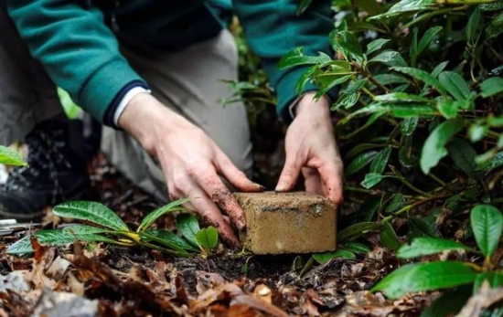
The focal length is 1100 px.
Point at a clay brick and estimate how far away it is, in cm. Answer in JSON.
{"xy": [287, 222], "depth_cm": 123.5}
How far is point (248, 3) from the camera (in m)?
1.627
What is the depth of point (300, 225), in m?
1.239
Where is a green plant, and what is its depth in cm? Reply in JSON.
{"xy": [123, 230], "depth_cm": 122.0}
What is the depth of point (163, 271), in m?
1.164
